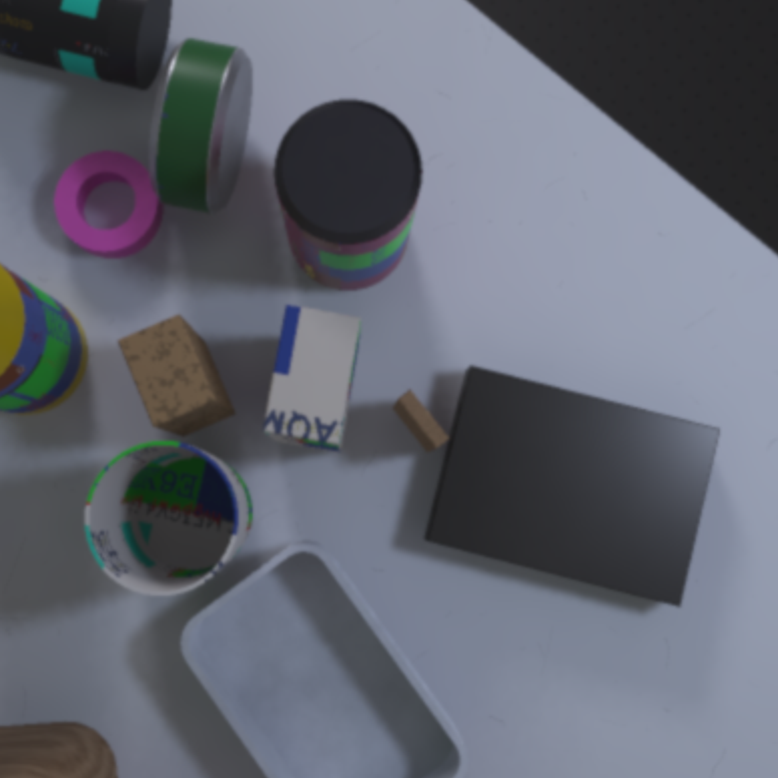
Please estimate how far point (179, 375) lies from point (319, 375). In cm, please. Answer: Approx. 6 centimeters.
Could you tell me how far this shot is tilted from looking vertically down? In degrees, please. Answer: Approx. 6°.
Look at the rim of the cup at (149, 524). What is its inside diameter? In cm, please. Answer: Approx. 6 centimeters.
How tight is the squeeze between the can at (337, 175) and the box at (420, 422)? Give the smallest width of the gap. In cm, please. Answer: Approx. 6 centimeters.
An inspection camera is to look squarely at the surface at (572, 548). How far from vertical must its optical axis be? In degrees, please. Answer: Approx. 0°.
